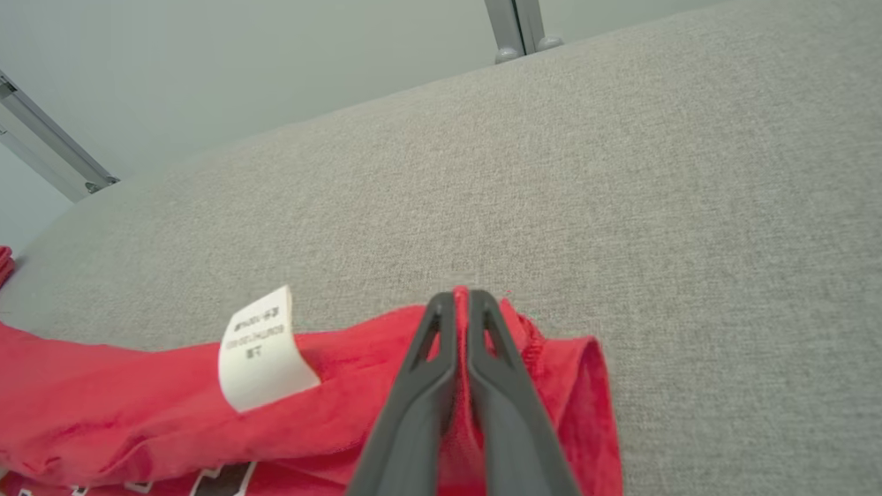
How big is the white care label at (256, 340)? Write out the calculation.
Physical size ≈ 2.9 cm
Edge pixels: (245, 306), (275, 400)
Size in pixels = sqrt((275 - 245)^2 + (400 - 306)^2) = 99 px
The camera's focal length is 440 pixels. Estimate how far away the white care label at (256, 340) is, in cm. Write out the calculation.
Distance from the camera = focal length * physical size / size in pixels = 440 * 2.9 / 99 = 12.9 cm
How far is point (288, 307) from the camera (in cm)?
12.2
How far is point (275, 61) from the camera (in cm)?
76.0
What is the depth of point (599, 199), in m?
0.21
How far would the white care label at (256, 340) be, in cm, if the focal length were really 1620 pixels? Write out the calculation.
Distance from the camera = focal length * physical size / size in pixels = 1620 * 2.9 / 99 = 47.5 cm
